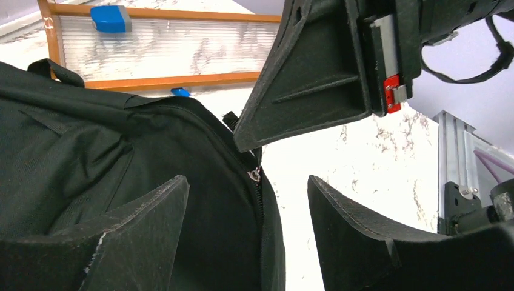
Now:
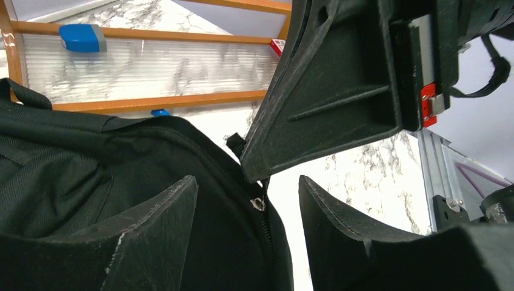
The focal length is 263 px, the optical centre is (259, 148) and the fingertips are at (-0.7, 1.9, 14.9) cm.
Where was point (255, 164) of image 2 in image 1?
[244, 138]
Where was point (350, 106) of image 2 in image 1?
[329, 91]
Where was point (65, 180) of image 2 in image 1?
[94, 149]
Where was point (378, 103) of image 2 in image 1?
[354, 90]
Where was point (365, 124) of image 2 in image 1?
[342, 107]
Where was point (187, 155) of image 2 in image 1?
[196, 131]
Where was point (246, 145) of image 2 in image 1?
[238, 122]
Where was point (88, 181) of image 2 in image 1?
[113, 150]
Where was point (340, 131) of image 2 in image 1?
[320, 113]
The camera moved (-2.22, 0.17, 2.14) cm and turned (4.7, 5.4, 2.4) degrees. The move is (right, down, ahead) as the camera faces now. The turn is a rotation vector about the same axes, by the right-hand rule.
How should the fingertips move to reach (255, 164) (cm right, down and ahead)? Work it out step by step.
In image 1: (244, 138)
Lens distortion: small
With the camera's turn undone = (244, 138) rotated by (-4.7, -5.4, -2.4) degrees = (219, 161)
Shift in x = 219 - 255 = -36 px
Pixels from centre = 219 - 259 = -40 px
Depth = (focal length * move right - pixels from centre * move ahead) / shift = (263 * (-2.22) - (-40) * 2.14) / (-36) = (-583.86 - (-85.6)) / (-36) = -498.26 / (-36) = 13.8 cm
Right of the camera = (x - centre x) * depth / focal length = (255 - 259) * 13.8 / 263 = -0.2 cm
Down from the camera = (y - centre y) * depth / focal length = (164 - 148) * 13.8 / 263 = 0.8 cm
Offset = (right, down, depth) - fingertips = (-0.2, 0.8, 13.8) - (-0.7, 1.9, 14.9) = (0.5, -1.1, -1.1) cm
Between the fingers? maybe
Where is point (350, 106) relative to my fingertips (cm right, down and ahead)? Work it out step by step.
In image 1: (329, 91)
Lens distortion: small
With the camera's turn undone = (329, 91) rotated by (-4.7, -5.4, -2.4) degrees = (300, 112)
Shift in x = 300 - 350 = -50 px
Pixels from centre = 300 - 259 = 41 px
Depth = (focal length * move right - pixels from centre * move ahead) / shift = (263 * (-2.22) - 41 * 2.14) / (-50) = (-583.86 - 87.74) / (-50) = -671.6 / (-50) = 13.4 cm
Right of the camera = (x - centre x) * depth / focal length = (350 - 259) * 13.4 / 263 = 4.6 cm
Down from the camera = (y - centre y) * depth / focal length = (106 - 148) * 13.4 / 263 = -2.1 cm
Offset = (right, down, depth) - fingertips = (4.6, -2.1, 13.4) - (-0.7, 1.9, 14.9) = (5.3, -4.0, -1.5) cm
Between the fingers? no
